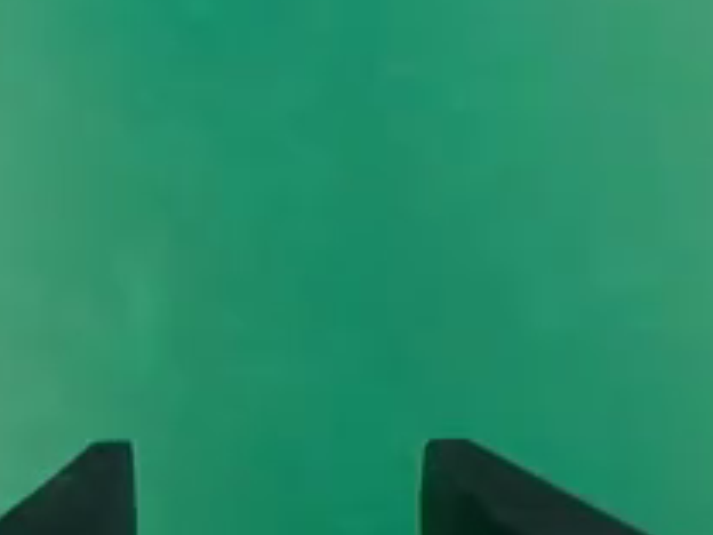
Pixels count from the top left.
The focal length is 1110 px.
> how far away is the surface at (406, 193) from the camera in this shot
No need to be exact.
Relative to the camera, the surface at (406, 193) sits at a depth of 24 cm.
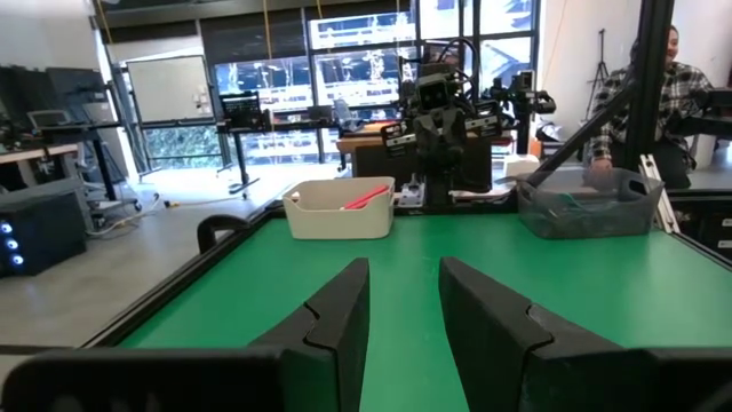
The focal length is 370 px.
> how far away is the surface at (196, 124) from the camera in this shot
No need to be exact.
Relative to the camera, the surface at (196, 124) sits at a depth of 470 cm.
